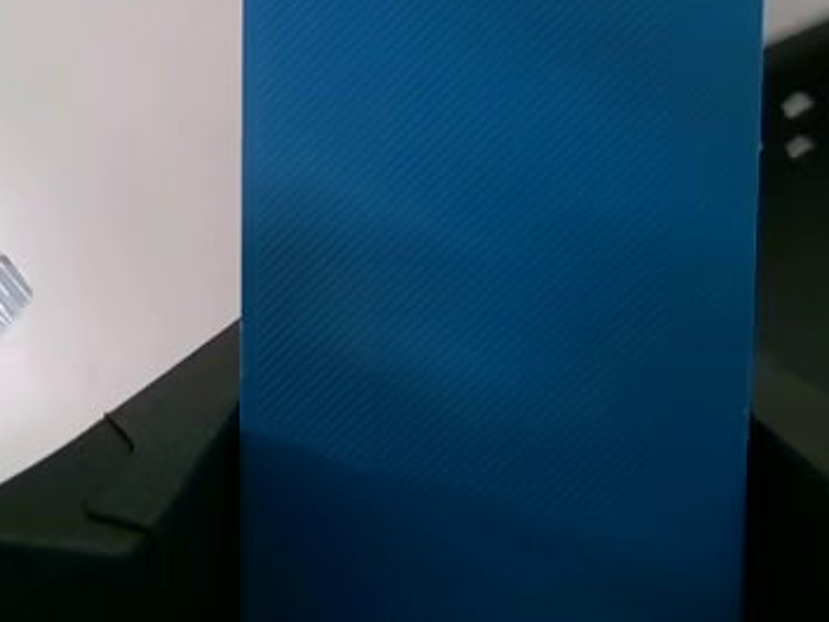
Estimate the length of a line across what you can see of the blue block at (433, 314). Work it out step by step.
Physical size ≈ 4.0 cm
Endpoints: (242, 313), (752, 316)
Size in the image = √((752 - 242)² + (316 - 313)²) = 510 px
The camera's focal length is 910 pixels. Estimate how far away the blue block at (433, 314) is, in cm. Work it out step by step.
Depth = focal length · physical size / size in the image = 910 · 4.0 / 510 = 7.1 cm
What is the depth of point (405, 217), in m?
0.072
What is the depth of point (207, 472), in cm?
6.8
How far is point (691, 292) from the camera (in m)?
0.070
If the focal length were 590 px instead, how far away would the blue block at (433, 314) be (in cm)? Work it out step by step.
Depth = focal length · physical size / size in the image = 590 · 4.0 / 510 = 4.6 cm
